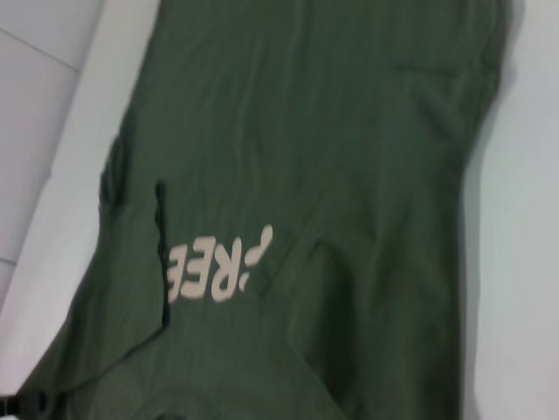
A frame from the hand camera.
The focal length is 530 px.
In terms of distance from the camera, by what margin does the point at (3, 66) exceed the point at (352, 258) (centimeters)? 63.0 centimeters.
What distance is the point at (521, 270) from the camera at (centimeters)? 24.3 centimeters.
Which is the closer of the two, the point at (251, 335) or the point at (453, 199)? The point at (453, 199).
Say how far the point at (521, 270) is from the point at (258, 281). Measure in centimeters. 19.1 centimeters.
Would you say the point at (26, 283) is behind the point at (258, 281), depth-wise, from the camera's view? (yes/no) Yes.
